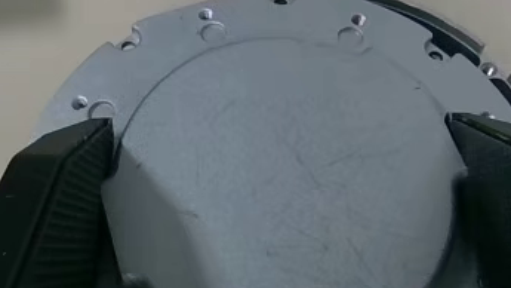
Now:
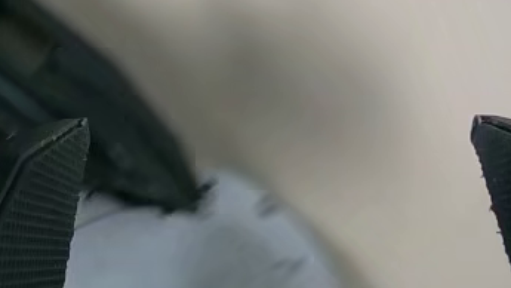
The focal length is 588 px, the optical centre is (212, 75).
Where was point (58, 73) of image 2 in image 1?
moved
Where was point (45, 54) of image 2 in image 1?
moved
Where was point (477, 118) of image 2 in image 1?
on the gripper
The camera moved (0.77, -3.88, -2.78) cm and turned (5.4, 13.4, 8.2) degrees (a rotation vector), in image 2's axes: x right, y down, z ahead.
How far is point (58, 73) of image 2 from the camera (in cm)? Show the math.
In image 1: it moved, so can't triangulate
Estimated depth ≈ 13.0 cm
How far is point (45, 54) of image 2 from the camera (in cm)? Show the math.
In image 1: it moved, so can't triangulate
Estimated depth ≈ 13.1 cm
